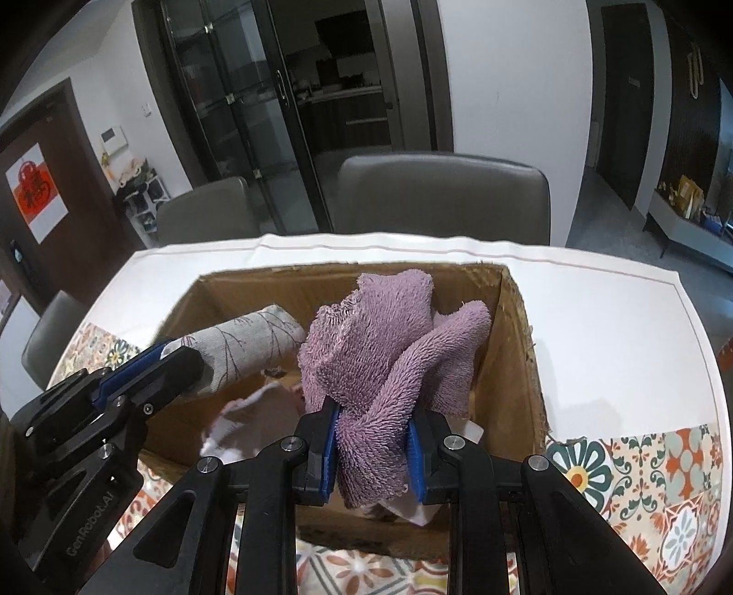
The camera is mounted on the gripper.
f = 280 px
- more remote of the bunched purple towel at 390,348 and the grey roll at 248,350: The grey roll
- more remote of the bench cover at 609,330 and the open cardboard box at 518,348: The bench cover
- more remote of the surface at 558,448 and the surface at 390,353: The surface at 558,448
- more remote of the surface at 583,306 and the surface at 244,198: The surface at 244,198
